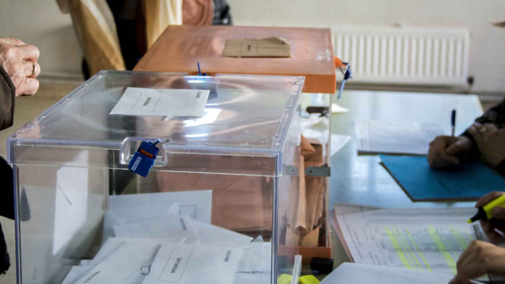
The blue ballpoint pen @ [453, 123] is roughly 0.01m across.
